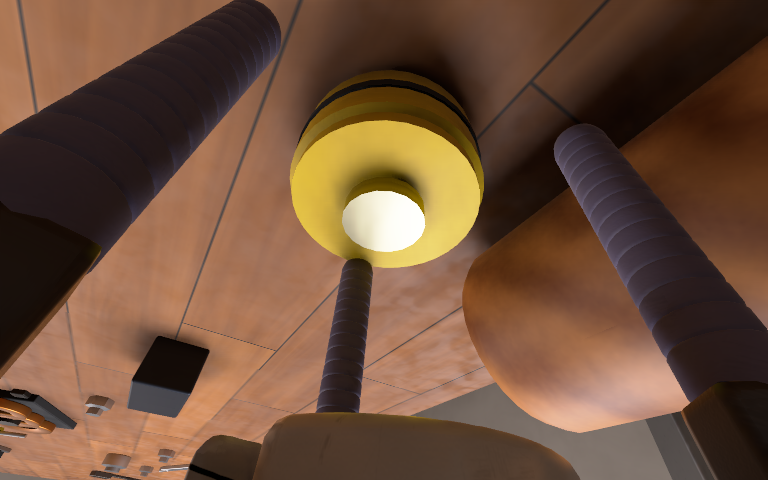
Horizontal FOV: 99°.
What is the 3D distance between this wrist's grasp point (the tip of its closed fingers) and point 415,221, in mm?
25

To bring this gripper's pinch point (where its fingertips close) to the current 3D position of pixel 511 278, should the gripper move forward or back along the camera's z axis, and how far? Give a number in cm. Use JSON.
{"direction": "forward", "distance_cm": 2.0}

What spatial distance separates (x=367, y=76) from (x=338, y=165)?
0.044 m

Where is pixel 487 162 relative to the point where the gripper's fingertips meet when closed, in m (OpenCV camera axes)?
(0.051, -0.011, 0.043)

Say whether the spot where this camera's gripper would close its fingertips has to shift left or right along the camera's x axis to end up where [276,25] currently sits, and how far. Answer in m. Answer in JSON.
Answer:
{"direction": "left", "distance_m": 0.037}

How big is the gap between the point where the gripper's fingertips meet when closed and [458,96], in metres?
0.050

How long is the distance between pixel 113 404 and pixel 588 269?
71.0 centimetres

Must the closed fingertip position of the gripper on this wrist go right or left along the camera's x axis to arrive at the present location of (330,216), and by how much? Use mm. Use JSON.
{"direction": "left", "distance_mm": 31}

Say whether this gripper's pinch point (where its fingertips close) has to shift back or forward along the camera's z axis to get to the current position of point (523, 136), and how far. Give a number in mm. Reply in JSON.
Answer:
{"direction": "forward", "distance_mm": 31}

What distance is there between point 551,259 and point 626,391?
5.8 cm

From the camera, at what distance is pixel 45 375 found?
1.537 ft

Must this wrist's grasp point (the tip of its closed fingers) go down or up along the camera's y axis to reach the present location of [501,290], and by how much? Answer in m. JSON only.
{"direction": "down", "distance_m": 0.056}

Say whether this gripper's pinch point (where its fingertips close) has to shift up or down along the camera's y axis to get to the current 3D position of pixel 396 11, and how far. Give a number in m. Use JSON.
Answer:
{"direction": "up", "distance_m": 0.060}

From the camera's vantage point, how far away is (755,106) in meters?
0.099

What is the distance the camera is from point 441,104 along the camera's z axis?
0.442 ft

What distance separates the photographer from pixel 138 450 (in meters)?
0.831

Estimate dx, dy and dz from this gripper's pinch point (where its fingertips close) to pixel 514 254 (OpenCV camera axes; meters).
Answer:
(0.058, 0.039, 0.025)

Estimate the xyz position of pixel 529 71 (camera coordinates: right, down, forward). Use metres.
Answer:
(0.065, -0.075, 0.146)

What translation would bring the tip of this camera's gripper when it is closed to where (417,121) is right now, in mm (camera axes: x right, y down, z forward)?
(6, -12, -15)

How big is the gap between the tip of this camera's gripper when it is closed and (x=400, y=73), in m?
0.042
